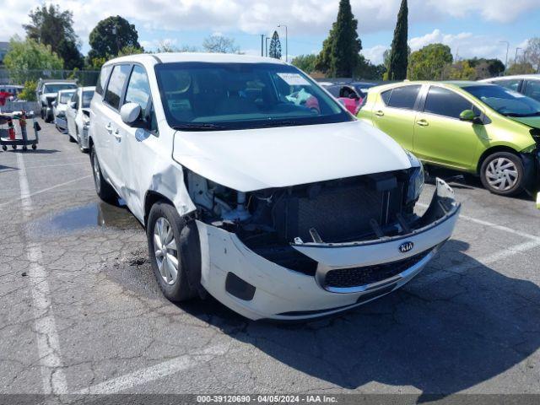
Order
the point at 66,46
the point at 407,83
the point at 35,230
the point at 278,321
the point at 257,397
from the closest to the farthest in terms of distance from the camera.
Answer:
the point at 257,397
the point at 278,321
the point at 35,230
the point at 407,83
the point at 66,46

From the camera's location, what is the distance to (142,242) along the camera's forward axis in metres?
5.15

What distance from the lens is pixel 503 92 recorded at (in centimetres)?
772

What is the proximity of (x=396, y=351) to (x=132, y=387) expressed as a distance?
1.70 meters

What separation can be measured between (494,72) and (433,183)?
6382 cm

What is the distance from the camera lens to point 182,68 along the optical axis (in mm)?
4320

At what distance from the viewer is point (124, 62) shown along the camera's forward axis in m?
5.22

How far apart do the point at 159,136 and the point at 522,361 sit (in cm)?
303

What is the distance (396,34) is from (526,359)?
54.1m

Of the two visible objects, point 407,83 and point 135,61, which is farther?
point 407,83

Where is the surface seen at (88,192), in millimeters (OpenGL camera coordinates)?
(-2867, 153, -7418)

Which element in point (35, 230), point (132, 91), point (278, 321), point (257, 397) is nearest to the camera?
point (257, 397)

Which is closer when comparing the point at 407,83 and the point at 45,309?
the point at 45,309

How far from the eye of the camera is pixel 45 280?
166 inches

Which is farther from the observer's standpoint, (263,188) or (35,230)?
(35,230)

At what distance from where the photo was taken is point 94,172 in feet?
22.6

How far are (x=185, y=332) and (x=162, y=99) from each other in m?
1.90

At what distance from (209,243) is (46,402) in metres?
1.29

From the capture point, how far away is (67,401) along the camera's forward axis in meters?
2.68

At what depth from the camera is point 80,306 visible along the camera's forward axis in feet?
12.2

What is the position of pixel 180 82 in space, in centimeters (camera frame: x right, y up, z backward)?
(-79, 106, -416)

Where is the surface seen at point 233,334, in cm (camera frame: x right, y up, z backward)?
(-26, -94, -335)

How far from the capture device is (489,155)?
7074mm
